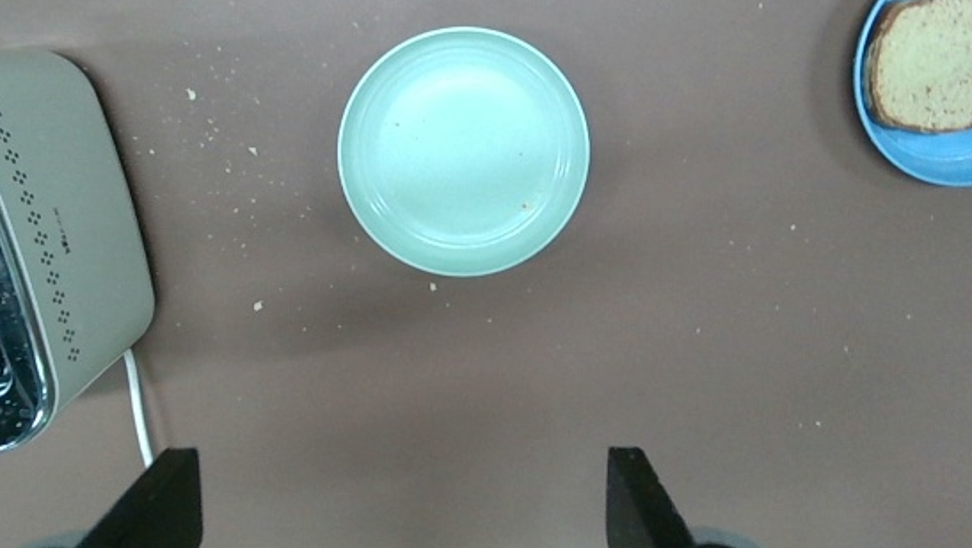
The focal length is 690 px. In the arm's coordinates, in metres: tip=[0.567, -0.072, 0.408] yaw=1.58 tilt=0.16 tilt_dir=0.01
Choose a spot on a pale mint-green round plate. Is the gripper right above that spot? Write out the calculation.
Pale mint-green round plate: pixel (462, 139)
Where the gripper would land: (436, 155)
Gap right in the image: about 0.022 m
Gap up in the image: about 0.012 m
Image right, in the arm's axes = (cos(yaw), sin(yaw)) = (cos(1.58), sin(1.58)) = (-0.009, 1.000)
Image up, in the arm's axes = (-sin(yaw), cos(yaw)) = (-1.000, -0.009)
Move = gap right * image right + gap up * image up = 0.022 * (-0.009, 1.000) + 0.012 * (-1.000, -0.009) = (-0.012, 0.022) m
New position = tip + move = (0.567, -0.072) + (-0.012, 0.022) = (0.555, -0.050) m
Length of the move = sqrt((-0.012)^2 + 0.022^2) = 0.025 m
Lined up (within 0.02 m)? 0.025 >= 0.02, so no
